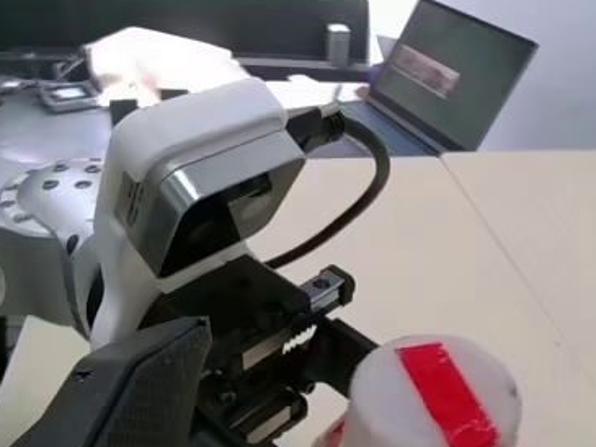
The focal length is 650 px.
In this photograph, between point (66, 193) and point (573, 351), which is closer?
point (66, 193)

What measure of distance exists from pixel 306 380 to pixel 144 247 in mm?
78

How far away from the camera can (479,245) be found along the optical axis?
0.55 m

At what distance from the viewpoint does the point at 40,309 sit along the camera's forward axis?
0.26 meters

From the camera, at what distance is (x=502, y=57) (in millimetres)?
938

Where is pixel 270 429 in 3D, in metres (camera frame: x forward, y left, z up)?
(0.197, 0.008, -0.064)

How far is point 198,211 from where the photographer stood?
15.7cm

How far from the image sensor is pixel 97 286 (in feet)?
0.74

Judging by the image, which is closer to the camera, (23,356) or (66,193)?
(66,193)

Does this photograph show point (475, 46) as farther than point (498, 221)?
Yes

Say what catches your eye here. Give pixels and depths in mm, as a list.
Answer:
- pale cap (433,423): 135 mm

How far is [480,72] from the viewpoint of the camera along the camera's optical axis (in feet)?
3.15

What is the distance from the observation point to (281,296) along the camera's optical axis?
0.690 ft

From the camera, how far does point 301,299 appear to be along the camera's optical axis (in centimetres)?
21.0

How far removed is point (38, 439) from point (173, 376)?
0.074 feet

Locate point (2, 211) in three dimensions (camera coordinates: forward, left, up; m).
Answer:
(0.250, 0.108, 0.004)

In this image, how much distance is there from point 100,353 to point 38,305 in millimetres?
193
